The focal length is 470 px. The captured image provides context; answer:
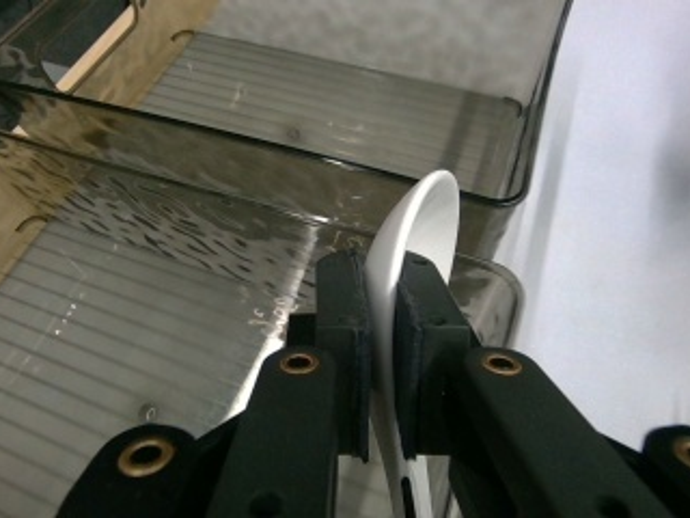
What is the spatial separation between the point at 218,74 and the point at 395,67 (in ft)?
0.40

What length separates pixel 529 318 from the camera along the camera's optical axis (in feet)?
0.74

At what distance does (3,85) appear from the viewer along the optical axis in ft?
0.70

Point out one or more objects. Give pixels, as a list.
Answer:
- white spoon (421, 221)

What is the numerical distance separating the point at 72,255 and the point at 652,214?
313 mm

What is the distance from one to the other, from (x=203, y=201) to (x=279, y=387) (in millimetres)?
135

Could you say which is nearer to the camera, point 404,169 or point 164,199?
point 164,199

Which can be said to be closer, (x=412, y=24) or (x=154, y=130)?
(x=154, y=130)

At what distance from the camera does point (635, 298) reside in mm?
230

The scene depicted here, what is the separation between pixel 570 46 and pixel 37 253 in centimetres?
36.0

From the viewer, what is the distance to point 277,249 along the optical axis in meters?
0.20

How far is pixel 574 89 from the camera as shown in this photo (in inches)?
11.92

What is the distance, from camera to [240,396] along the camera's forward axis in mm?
208

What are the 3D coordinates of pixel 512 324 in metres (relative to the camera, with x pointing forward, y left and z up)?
(0.143, -0.050, -0.020)

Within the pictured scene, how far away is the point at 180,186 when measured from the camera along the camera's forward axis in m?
0.18

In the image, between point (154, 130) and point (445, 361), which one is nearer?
point (445, 361)

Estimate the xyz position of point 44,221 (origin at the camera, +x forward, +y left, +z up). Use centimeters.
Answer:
(25.9, 17.1, 2.2)

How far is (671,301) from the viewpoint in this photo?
0.23 metres
